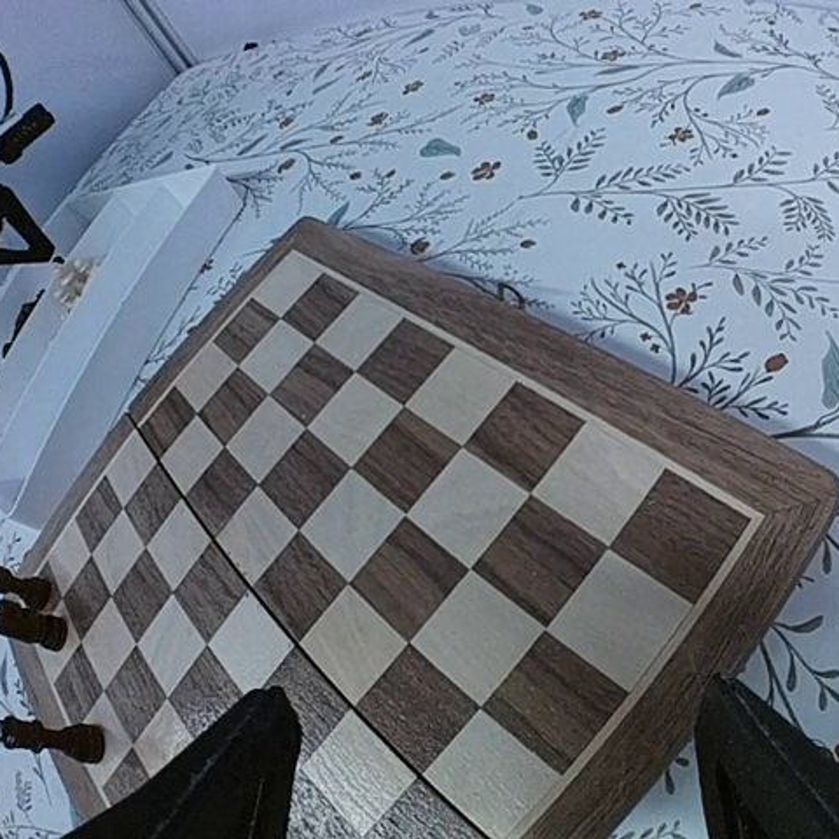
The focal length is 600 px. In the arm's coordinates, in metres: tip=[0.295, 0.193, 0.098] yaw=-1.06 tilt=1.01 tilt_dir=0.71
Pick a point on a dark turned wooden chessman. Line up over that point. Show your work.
Dark turned wooden chessman: pixel (21, 624)
Spot straight below the gripper: (567, 724)
Offset right in the image ~ -0.231 m
Offset up in the image ~ 0.023 m
Image right, in the arm's axes = (cos(yaw), sin(yaw)) = (cos(-1.06), sin(-1.06)) = (0.489, -0.872)
Image up, in the arm's axes = (-sin(yaw), cos(yaw)) = (0.872, 0.489)
Move = offset right * image right + offset up * image up = -0.231 * (0.489, -0.872) + 0.023 * (0.872, 0.489) = (-0.093, 0.213) m
Target = tip + move = (0.295, 0.193) + (-0.093, 0.213) = (0.202, 0.406) m
Distance to move = sqrt((-0.093)**2 + 0.213**2) = 0.232 m
Lined up already (within 0.02 m)? 0.232 >= 0.02, so no
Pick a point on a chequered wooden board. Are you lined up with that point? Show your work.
Chequered wooden board: pixel (345, 499)
Spot straight below the gripper: (567, 724)
Offset right in the image ~ -0.074 m
Offset up in the image ~ 0.078 m
Image right, in the arm's axes = (cos(yaw), sin(yaw)) = (cos(-1.06), sin(-1.06)) = (0.489, -0.872)
Image up, in the arm's axes = (-sin(yaw), cos(yaw)) = (0.872, 0.489)
Move = offset right * image right + offset up * image up = -0.074 * (0.489, -0.872) + 0.078 * (0.872, 0.489) = (0.032, 0.103) m
Target = tip + move = (0.295, 0.193) + (0.032, 0.103) = (0.327, 0.296) m
Distance to move = sqrt(0.032**2 + 0.103**2) = 0.108 m
Lined up (within 0.02 m)? 0.108 >= 0.02, so no
